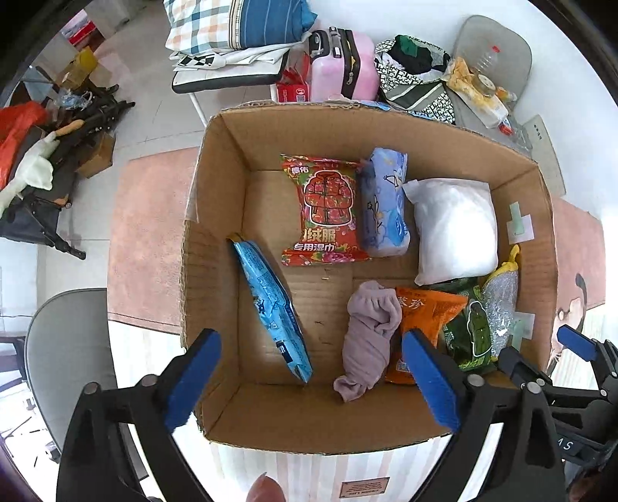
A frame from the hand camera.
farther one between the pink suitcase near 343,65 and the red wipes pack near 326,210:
pink suitcase
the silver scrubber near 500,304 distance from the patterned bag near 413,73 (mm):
860
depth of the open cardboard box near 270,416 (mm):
174
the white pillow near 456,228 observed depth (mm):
200
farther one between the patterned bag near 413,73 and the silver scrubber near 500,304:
patterned bag
